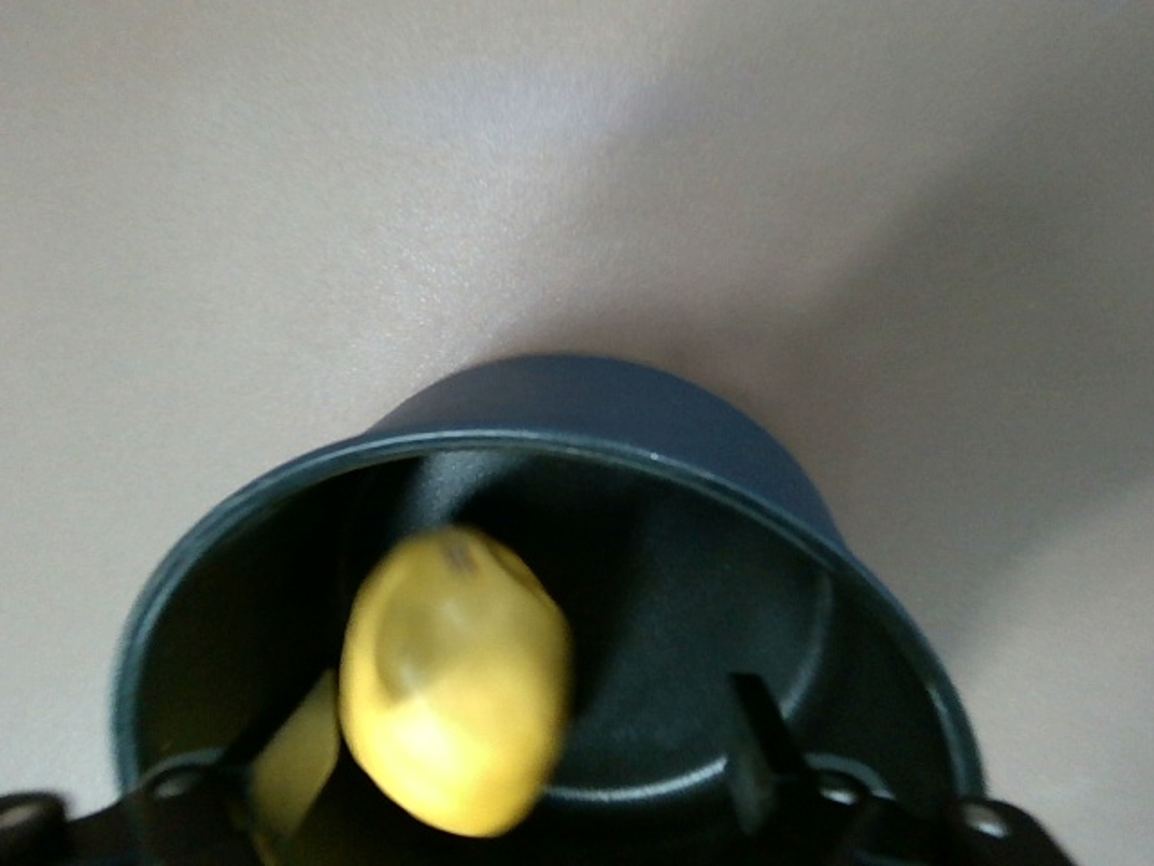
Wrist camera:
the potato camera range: 153 millimetres
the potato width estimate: 55 millimetres
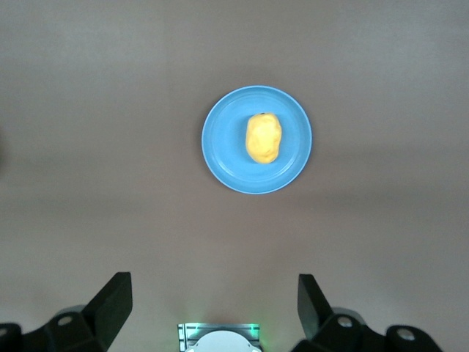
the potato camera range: 475 millimetres
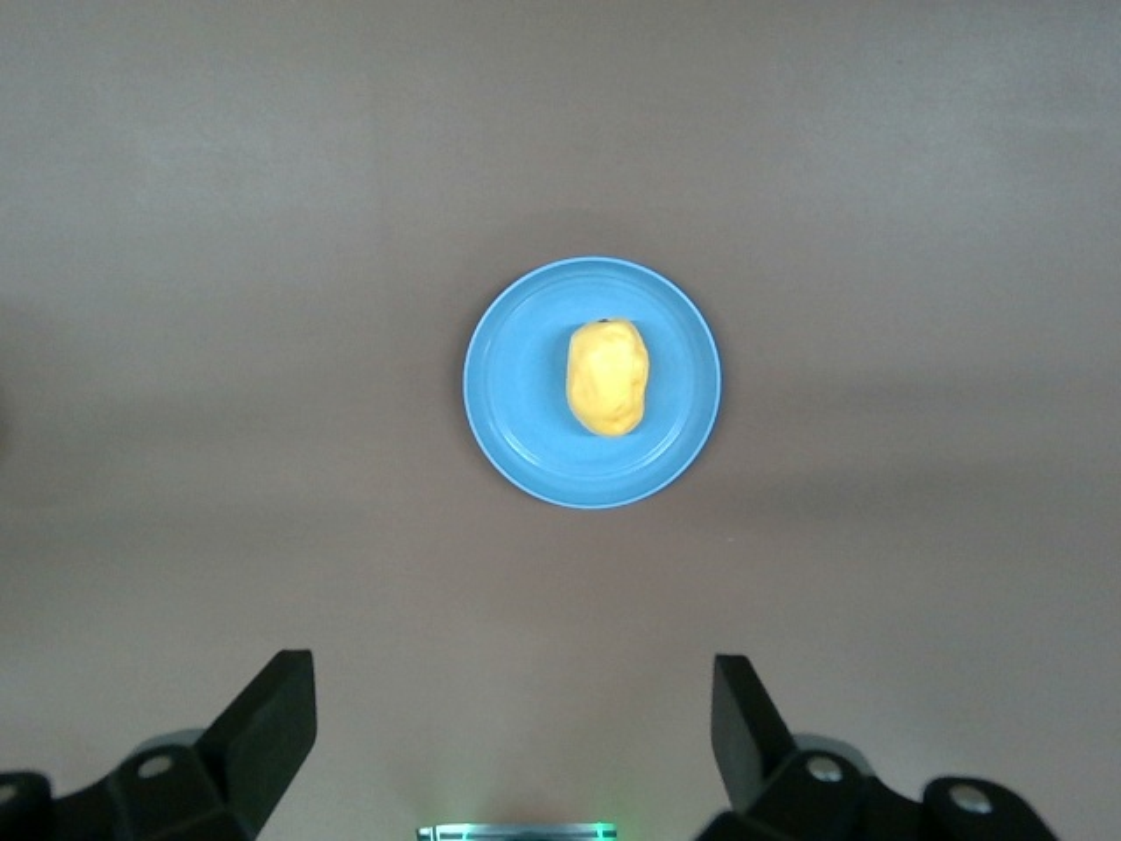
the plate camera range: 534 millimetres
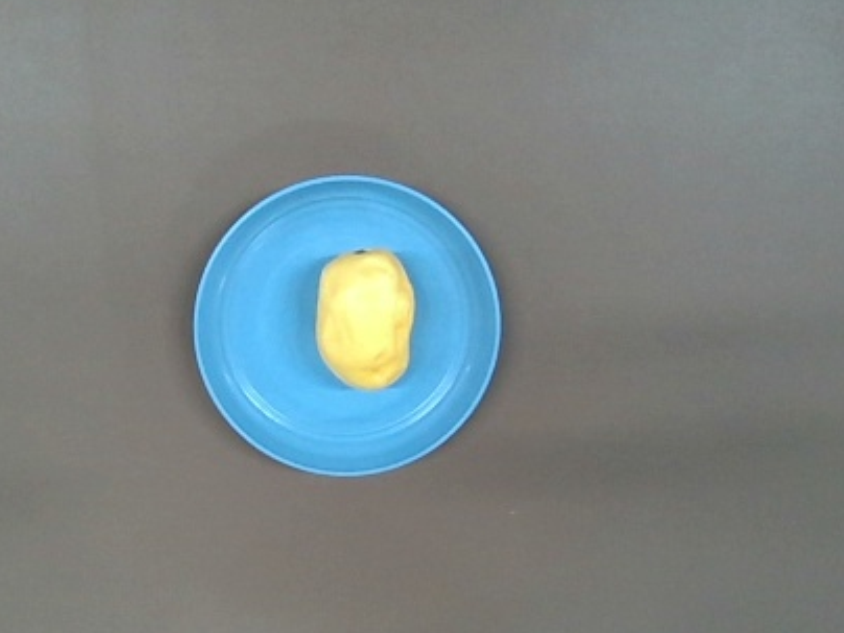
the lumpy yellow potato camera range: 487 millimetres
